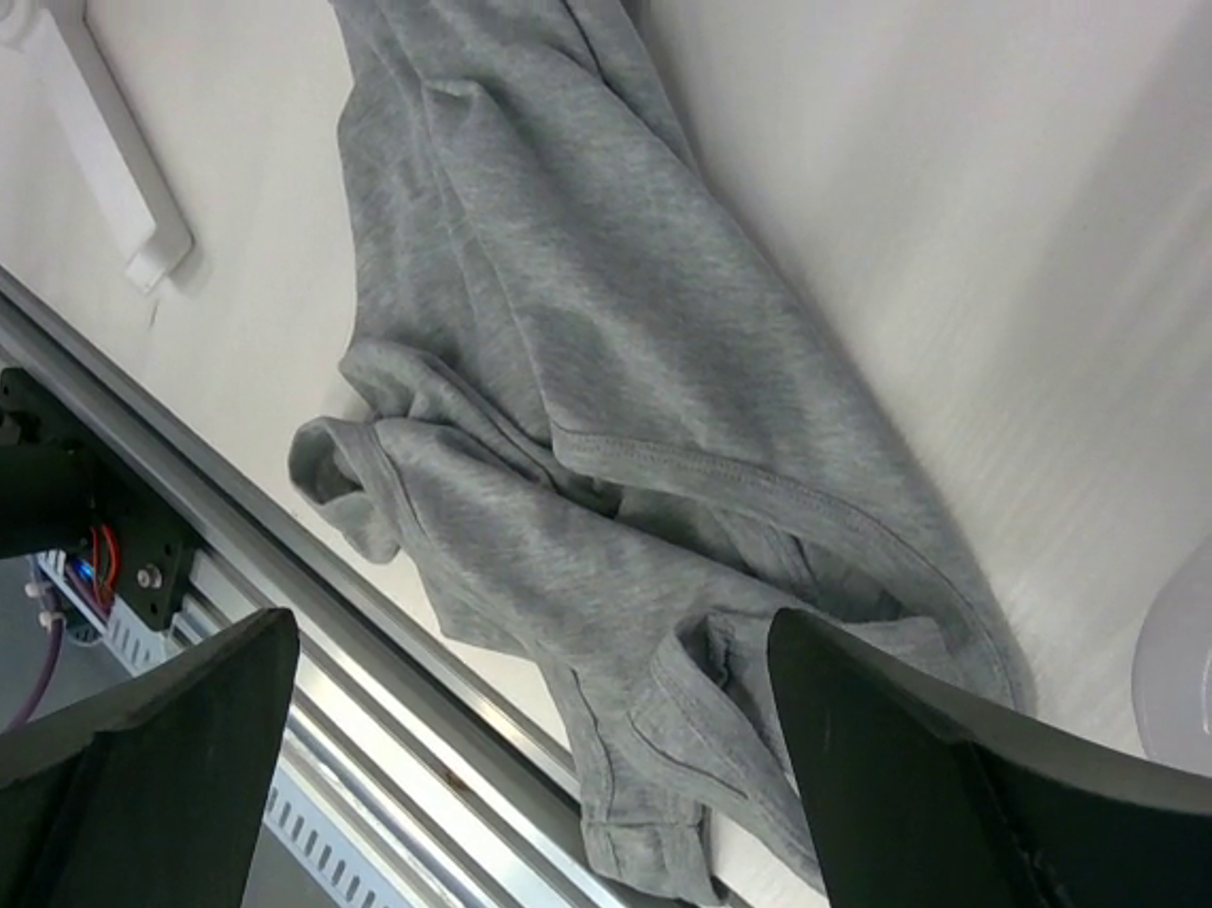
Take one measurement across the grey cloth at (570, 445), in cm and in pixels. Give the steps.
Actual size ≈ 15.5 cm
Edges: (407, 550), (796, 302)
Apparent size = √((796 - 407)² + (550 - 302)²) = 461 px
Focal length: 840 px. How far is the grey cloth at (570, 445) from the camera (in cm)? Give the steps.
Distance from the camera = focal length × actual size / apparent size = 840 × 15.5 / 461 = 28.2 cm
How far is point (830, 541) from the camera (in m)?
0.257
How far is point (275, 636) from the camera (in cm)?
13.8
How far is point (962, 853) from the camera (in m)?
0.083
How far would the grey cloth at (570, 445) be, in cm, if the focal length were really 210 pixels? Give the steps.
Distance from the camera = focal length × actual size / apparent size = 210 × 15.5 / 461 = 7.1 cm
